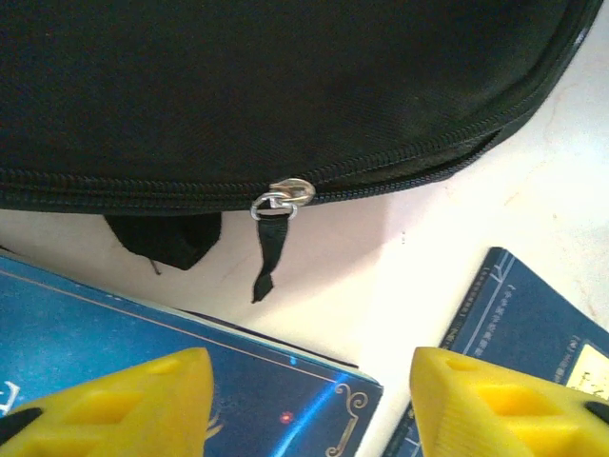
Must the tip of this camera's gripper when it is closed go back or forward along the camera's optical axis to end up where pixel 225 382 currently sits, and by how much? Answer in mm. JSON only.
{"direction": "forward", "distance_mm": 58}

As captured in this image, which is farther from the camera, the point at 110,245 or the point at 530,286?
the point at 530,286

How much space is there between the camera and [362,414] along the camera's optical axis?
0.173 metres

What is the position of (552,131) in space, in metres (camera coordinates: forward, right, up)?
(0.234, 0.157, 0.061)

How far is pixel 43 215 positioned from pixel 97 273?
0.028 m

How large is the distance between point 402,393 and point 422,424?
0.398ft

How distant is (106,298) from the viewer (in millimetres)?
131

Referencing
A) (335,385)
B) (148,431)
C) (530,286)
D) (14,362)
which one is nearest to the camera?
(148,431)

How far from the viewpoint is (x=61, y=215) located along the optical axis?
0.139 m

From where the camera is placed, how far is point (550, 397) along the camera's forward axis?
0.066 m

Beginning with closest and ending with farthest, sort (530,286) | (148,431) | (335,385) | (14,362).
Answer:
(148,431), (14,362), (335,385), (530,286)

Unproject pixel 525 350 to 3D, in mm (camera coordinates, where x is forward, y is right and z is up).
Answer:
(220, 131, -73)

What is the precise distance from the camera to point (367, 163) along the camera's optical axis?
0.419 ft

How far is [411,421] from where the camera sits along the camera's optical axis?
19.5cm

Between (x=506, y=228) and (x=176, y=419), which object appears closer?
(x=176, y=419)

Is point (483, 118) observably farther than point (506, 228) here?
No

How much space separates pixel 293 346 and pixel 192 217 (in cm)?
7.5

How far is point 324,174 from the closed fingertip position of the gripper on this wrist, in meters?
0.060

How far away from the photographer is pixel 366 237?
0.613ft

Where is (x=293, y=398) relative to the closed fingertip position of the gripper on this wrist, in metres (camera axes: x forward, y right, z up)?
(0.068, -0.007, -0.039)

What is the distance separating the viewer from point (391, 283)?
193 mm

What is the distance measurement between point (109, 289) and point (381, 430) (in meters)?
0.149

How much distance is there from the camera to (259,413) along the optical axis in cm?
15.6

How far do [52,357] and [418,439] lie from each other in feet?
0.569

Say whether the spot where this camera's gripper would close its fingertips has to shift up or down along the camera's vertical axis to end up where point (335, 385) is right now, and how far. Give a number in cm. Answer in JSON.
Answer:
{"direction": "down", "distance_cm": 3.6}

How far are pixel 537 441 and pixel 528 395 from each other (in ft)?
0.039

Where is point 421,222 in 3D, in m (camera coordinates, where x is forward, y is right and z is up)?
(0.199, 0.062, 0.003)
